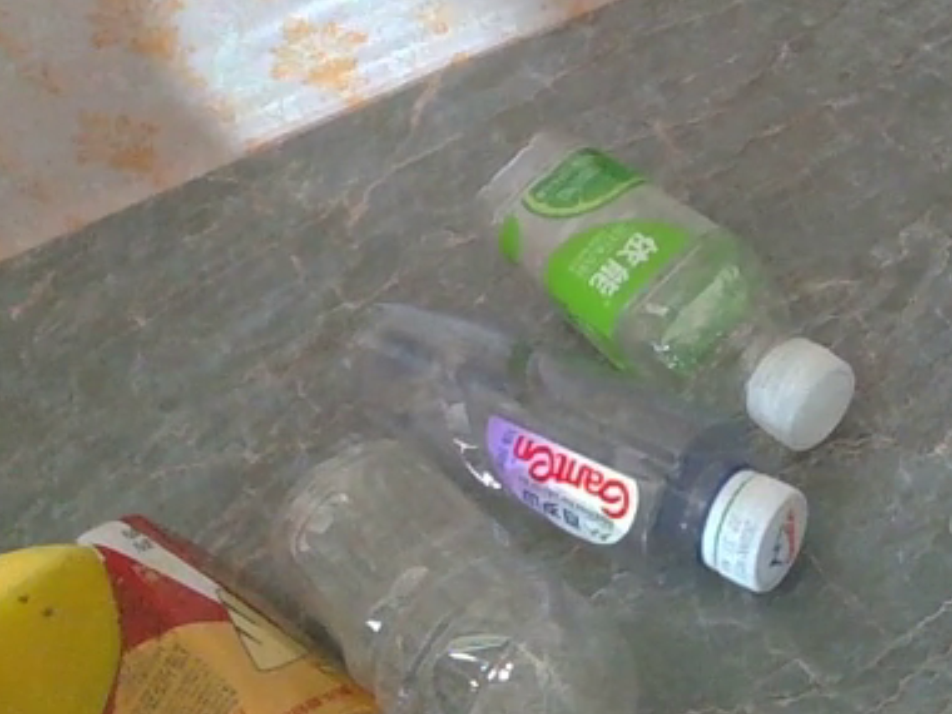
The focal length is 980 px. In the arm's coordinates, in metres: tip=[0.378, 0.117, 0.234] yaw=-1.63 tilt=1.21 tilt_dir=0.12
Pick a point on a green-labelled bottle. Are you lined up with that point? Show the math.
Green-labelled bottle: pixel (652, 289)
Going straight down, the gripper lands: below the image
Offset right in the image ≈ -0.054 m
Offset up in the image ≈ 0.162 m
Image right, in the arm's axes = (cos(yaw), sin(yaw)) = (cos(-1.63), sin(-1.63)) = (-0.059, -0.998)
Image up, in the arm's axes = (-sin(yaw), cos(yaw)) = (0.998, -0.059)
Move = offset right * image right + offset up * image up = -0.054 * (-0.059, -0.998) + 0.162 * (0.998, -0.059) = (0.165, 0.044) m
Target = tip + move = (0.378, 0.117) + (0.165, 0.044) = (0.543, 0.161) m
Distance to move = sqrt(0.165^2 + 0.044^2) = 0.171 m
Lined up (within 0.02 m)? 0.171 >= 0.02, so no
